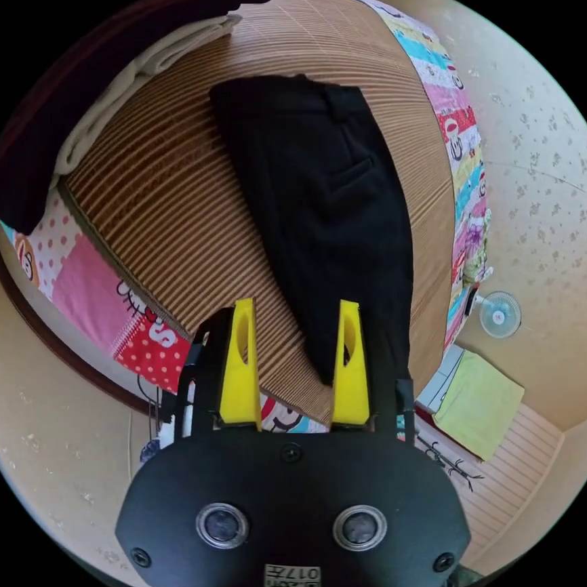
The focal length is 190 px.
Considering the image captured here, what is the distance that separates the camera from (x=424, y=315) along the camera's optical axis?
1.895ft

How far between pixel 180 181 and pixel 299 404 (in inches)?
16.21

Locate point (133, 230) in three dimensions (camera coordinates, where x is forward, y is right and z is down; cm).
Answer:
(14.4, -15.8, -6.4)

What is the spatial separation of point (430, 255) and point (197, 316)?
0.57 metres

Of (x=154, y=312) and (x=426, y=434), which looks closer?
(x=154, y=312)

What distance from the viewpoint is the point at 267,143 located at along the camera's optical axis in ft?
0.51

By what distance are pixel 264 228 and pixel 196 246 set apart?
0.07 metres

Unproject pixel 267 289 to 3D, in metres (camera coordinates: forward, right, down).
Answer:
(0.238, -0.033, -0.006)

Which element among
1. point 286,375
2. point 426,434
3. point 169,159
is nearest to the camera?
point 169,159

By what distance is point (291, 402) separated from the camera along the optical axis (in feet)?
1.11

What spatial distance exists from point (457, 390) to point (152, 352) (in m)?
2.33

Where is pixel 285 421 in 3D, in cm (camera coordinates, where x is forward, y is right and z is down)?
(33.5, -1.9, 25.8)

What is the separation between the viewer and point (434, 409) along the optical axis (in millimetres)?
1351

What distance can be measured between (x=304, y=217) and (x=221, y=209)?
0.09 metres

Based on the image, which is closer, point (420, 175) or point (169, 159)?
point (169, 159)

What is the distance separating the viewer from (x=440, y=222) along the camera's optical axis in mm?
435

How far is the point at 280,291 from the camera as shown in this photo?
0.25m

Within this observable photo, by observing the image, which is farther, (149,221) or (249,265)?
(249,265)

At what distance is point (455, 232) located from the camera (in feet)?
1.76

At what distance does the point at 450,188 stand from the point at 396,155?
1.100 ft

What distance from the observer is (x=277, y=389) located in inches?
11.91

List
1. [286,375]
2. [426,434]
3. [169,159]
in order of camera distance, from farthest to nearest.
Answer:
[426,434] > [286,375] > [169,159]

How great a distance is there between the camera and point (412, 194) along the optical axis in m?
0.33
